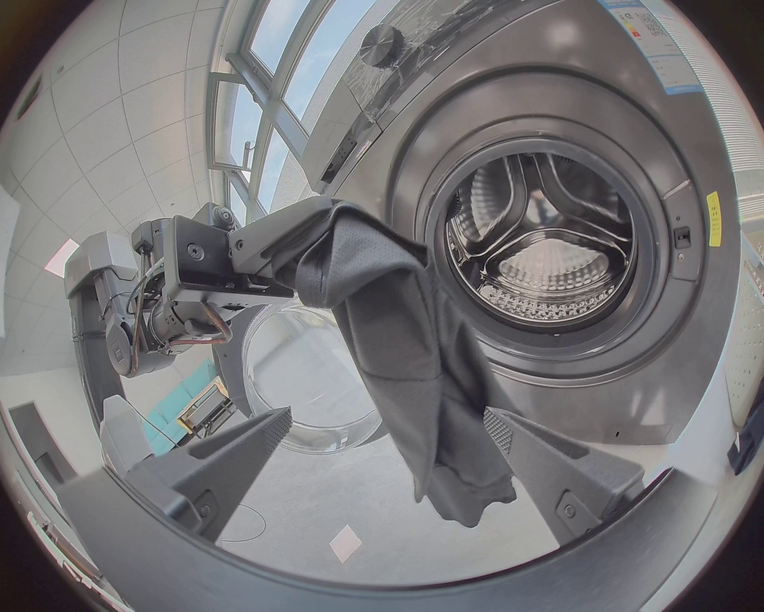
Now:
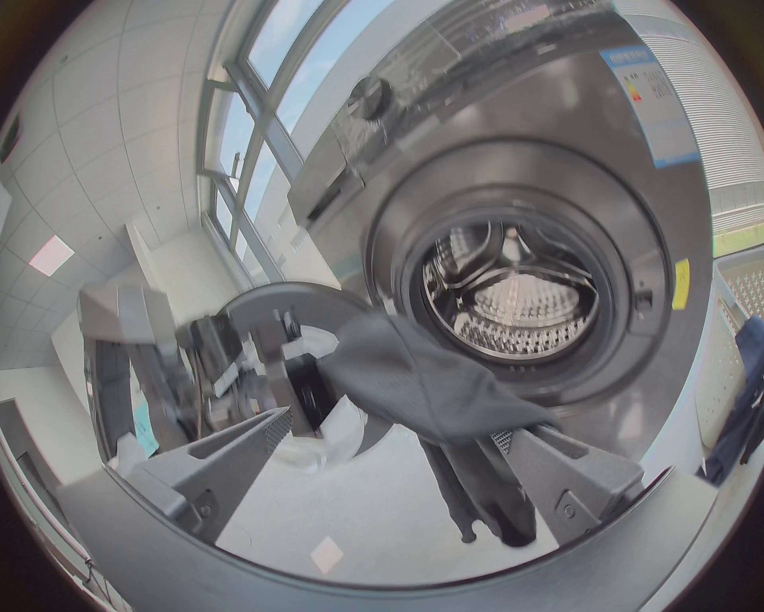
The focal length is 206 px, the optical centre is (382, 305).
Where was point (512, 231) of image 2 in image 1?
[537, 192]
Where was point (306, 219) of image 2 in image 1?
[320, 182]
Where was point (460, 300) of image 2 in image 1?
[483, 271]
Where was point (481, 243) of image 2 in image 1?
[503, 209]
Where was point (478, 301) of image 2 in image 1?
[503, 271]
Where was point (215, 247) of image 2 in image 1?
hidden
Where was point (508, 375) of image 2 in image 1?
[541, 341]
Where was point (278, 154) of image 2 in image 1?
[290, 140]
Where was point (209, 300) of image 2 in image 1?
hidden
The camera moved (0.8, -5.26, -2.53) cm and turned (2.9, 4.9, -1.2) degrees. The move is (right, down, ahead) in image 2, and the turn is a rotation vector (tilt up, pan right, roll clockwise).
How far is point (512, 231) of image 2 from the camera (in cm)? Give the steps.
In image 1: (537, 192)
Lens distortion: too large to triangulate
Depth ≈ 41.4 cm
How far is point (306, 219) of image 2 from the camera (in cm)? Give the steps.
In image 1: (320, 182)
Lens distortion: too large to triangulate
Depth ≈ 37.5 cm
